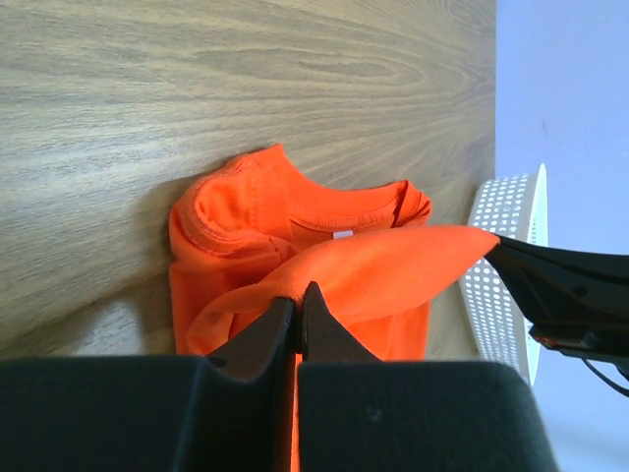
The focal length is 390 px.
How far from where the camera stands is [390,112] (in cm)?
32.6

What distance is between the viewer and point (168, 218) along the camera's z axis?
0.16 meters

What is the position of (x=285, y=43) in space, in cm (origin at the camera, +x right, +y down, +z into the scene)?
(-1.8, -10.9, 21.1)

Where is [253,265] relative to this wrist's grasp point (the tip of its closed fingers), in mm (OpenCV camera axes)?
(-24, -5, 29)

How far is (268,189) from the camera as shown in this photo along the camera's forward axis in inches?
7.80

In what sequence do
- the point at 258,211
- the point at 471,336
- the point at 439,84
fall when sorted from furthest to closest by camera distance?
the point at 471,336
the point at 439,84
the point at 258,211

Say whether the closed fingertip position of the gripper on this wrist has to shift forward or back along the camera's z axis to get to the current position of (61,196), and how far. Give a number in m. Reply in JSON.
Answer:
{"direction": "back", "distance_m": 0.024}

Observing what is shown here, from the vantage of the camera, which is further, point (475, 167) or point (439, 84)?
point (475, 167)

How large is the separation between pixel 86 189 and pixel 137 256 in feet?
0.10

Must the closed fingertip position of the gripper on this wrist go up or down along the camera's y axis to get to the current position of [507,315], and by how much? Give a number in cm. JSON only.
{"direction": "down", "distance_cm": 7.9}

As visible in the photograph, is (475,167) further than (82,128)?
Yes

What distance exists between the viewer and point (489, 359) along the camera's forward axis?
25.13 inches

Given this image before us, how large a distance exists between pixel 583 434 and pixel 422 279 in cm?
87.7

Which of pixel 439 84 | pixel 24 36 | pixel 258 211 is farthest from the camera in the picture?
pixel 439 84

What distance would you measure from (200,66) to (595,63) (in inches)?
26.94

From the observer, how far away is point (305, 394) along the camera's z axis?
0.03 meters

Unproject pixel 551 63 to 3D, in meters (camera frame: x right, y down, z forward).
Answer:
(0.387, -0.294, 0.628)

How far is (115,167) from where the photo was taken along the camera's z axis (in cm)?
14.0

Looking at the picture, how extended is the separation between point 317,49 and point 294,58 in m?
0.03

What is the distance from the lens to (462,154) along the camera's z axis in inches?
20.33

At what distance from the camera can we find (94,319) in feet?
0.45

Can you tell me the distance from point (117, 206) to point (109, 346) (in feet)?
0.17

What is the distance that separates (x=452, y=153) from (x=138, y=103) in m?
0.41

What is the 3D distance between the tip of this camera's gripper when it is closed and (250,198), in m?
0.06

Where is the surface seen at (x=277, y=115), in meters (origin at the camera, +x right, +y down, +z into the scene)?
(-0.022, -0.069, 0.210)

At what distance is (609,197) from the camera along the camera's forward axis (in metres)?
0.64

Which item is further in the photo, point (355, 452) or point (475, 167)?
point (475, 167)
